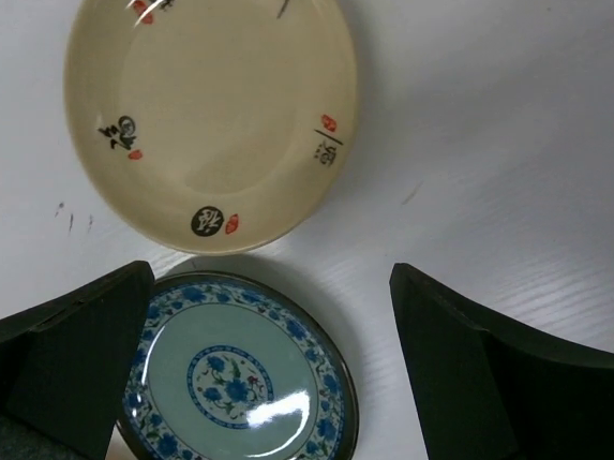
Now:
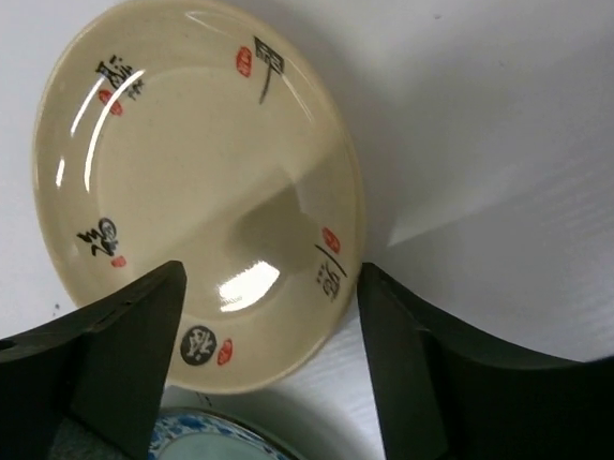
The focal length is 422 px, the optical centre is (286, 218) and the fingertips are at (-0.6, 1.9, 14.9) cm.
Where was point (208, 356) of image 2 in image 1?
[216, 229]
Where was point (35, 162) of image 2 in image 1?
[68, 62]
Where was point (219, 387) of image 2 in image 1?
[227, 249]
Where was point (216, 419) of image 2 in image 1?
[220, 283]
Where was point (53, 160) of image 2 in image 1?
[83, 61]
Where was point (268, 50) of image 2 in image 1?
out of view
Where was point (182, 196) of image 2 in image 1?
[201, 97]
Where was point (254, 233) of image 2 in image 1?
[263, 127]
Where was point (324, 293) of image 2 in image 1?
[321, 163]
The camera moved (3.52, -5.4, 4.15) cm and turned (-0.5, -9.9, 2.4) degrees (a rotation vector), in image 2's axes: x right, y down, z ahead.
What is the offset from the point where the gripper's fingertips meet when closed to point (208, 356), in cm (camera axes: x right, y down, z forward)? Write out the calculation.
Same point in image 1: (216, 229)
Lens distortion: small
With the camera's turn undone = (216, 229) rotated by (0.5, 9.9, -2.4) degrees = (290, 227)
Disparity in y = 227 - 356 = -129 px
Pixels from centre = 227 - 218 = 9 px
Depth = (focal length × move down - pixels from centre × move ahead) / disparity = (422 × (-5.4) - 9 × 4.15) / (-129) = (-2278.8 - 37.35) / (-129) = -2316.15 / (-129) = 18.0 cm
Right of the camera = (x - centre x) × depth / focal length = (208 - 286) × 18.0 / 422 = -3.3 cm
Down from the camera = (y - centre y) × depth / focal length = (356 - 218) × 18.0 / 422 = 5.9 cm
From the fingertips = (right, down, depth) - fingertips = (-3.3, 5.9, 18.0) - (-0.6, 1.9, 14.9) = (-2.7, 4.0, 3.1) cm
Between the fingers? no
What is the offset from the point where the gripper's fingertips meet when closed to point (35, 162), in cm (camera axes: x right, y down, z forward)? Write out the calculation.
Same point in image 1: (68, 62)
Lens distortion: small
With the camera's turn undone = (68, 62) rotated by (0.5, 9.9, -2.4) degrees = (147, 76)
Disparity in x = 147 - 35 = 112 px
Pixels from centre = 147 - 286 = -139 px
Depth = (focal length × move right - pixels from centre × move ahead) / disparity = (422 × 3.52 - (-139) × 4.15) / 112 = (1485.44 - (-576.85)) / 112 = 2062.29 / 112 = 18.4 cm
Right of the camera = (x - centre x) × depth / focal length = (35 - 286) × 18.4 / 422 = -10.9 cm
Down from the camera = (y - centre y) × depth / focal length = (162 - 218) × 18.4 / 422 = -2.4 cm
From the fingertips = (right, down, depth) - fingertips = (-10.9, -2.4, 18.4) - (-0.6, 1.9, 14.9) = (-10.3, -4.3, 3.5) cm
Between the fingers? no
